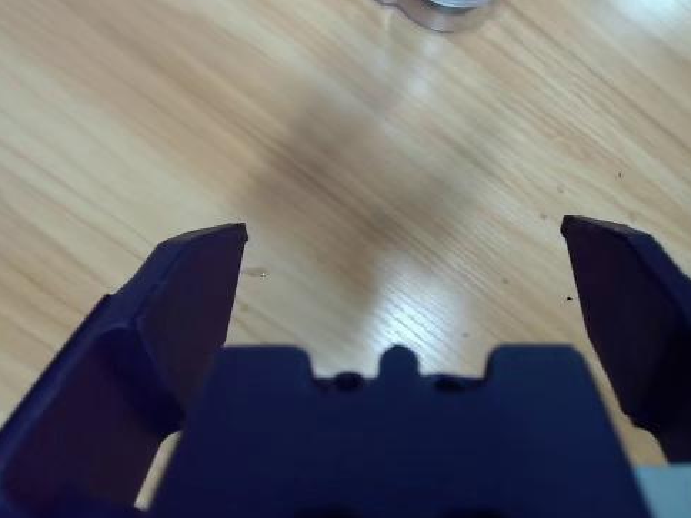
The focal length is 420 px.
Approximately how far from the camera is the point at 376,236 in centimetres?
23.6

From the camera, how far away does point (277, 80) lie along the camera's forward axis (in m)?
0.23

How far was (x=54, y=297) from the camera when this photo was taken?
0.795ft

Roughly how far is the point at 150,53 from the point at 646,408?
266 mm

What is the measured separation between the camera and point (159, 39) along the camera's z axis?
0.773ft

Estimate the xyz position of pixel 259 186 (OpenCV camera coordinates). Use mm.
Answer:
(-46, -40, 237)

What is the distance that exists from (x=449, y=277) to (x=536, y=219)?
0.06m

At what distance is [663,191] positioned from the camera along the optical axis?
0.23 m

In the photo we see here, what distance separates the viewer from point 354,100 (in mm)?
233

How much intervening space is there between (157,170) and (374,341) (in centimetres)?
14.9

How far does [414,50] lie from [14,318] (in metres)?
0.26

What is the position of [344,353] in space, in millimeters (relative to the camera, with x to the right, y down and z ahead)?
(0, 52, 239)

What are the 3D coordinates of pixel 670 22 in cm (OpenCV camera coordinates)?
(19.2, -14.1, 22.5)

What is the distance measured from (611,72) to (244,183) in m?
0.22

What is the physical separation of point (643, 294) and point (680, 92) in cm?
22.8

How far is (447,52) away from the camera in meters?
0.23

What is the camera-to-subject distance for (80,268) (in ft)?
0.79

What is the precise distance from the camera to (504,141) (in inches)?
9.10
